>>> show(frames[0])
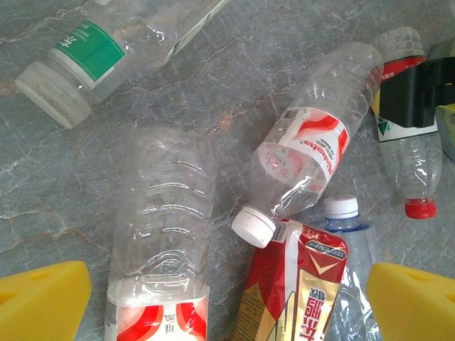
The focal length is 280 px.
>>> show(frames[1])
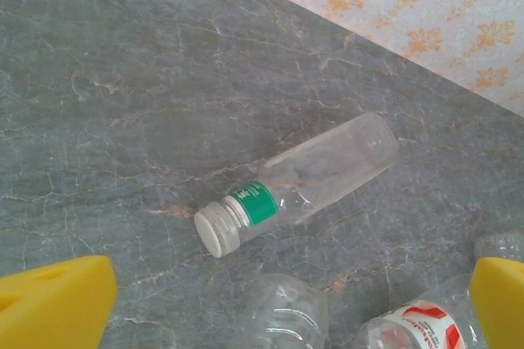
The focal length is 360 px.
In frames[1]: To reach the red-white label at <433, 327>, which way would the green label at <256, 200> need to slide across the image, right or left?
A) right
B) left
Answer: A)
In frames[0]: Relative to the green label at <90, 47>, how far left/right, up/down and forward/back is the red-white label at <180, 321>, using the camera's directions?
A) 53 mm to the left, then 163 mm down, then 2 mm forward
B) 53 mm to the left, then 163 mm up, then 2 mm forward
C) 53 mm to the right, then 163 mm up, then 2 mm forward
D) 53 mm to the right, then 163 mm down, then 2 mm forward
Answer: D)
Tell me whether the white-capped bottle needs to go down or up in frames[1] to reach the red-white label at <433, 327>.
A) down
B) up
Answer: A)
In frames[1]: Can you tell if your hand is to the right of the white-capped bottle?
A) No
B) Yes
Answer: A)
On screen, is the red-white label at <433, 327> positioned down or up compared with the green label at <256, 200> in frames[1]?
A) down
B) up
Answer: A)
